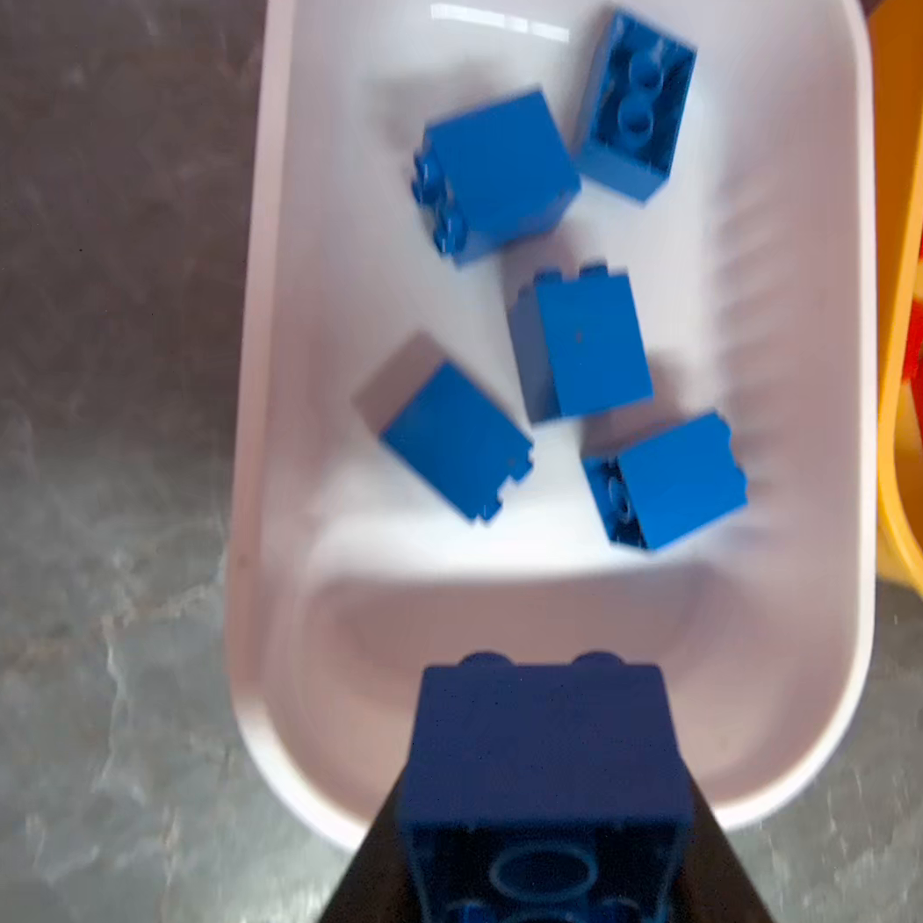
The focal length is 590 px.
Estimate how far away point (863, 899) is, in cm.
23.7
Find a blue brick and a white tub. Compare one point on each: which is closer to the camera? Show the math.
Blue brick: pixel (496, 183), depth ≈ 17.4 cm
White tub: pixel (420, 18), depth ≈ 20.0 cm
Compare the depths: 17.4 < 20.0
Closer: blue brick
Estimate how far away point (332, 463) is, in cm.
18.8
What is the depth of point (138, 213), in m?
0.179
